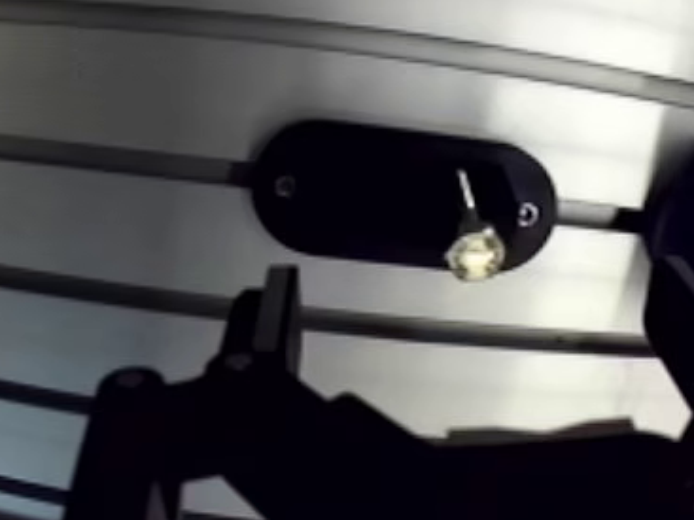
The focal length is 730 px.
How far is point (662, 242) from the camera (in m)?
0.244
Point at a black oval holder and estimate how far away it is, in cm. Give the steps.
Location: (352, 182)
Edge pixels: (250, 179), (554, 217)
Size in pixels = sqrt((554 - 250)^2 + (217 - 179)^2) = 306 px
True size: about 10.4 cm
Depth = focal length * true size / size in pixels = 730 * 10.4 / 306 = 24.8 cm
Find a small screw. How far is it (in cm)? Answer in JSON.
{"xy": [286, 184], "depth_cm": 23.8}
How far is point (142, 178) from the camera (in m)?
0.247
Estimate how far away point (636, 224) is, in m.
0.262
